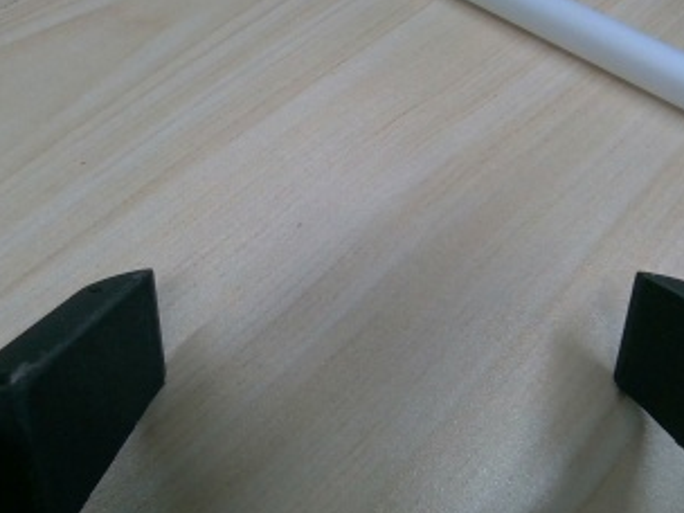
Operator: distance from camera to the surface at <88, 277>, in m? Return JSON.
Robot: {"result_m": 0.111}
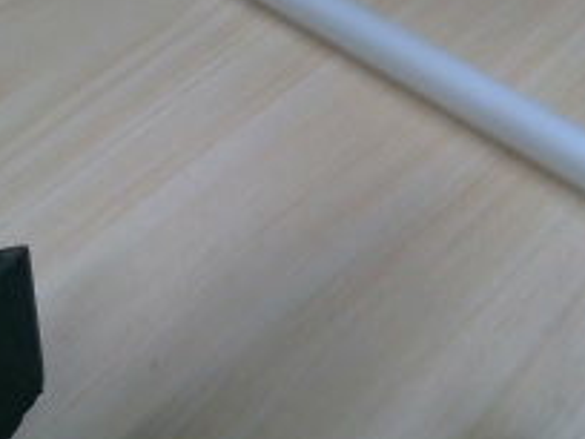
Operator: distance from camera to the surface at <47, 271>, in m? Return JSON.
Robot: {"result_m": 0.131}
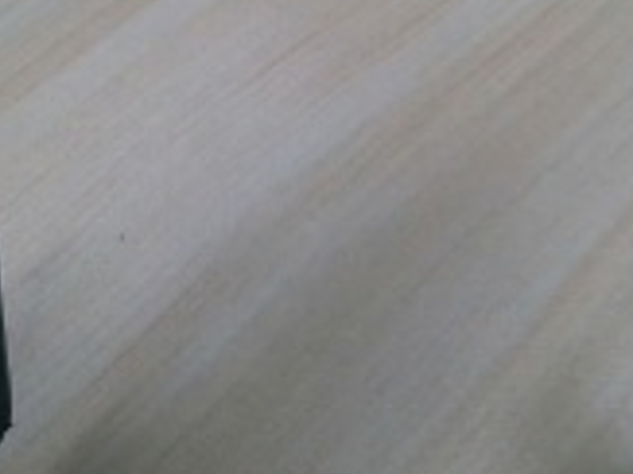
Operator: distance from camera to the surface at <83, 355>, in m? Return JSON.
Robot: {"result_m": 0.118}
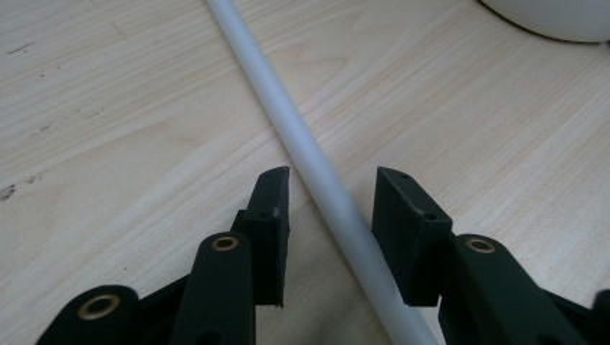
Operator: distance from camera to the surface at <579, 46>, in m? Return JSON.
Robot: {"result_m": 0.160}
